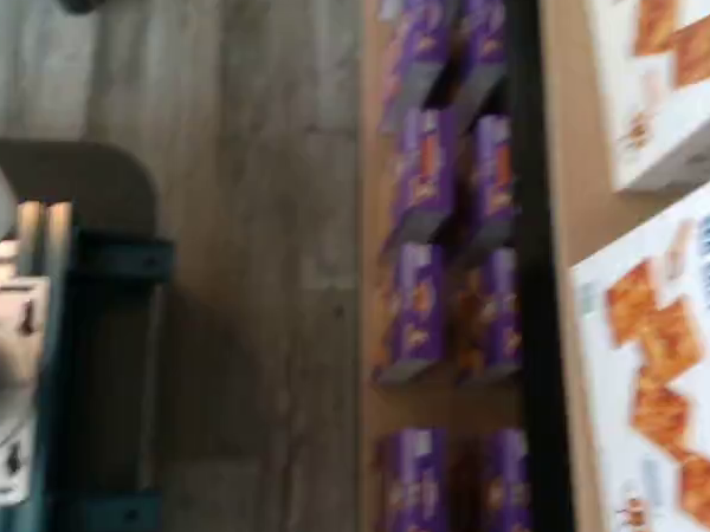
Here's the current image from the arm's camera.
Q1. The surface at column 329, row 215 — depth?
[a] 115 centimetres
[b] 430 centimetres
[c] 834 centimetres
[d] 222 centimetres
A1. a

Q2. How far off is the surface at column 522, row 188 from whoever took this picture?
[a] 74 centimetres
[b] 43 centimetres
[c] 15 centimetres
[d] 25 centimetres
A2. b

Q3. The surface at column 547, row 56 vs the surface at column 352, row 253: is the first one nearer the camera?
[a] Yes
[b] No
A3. a

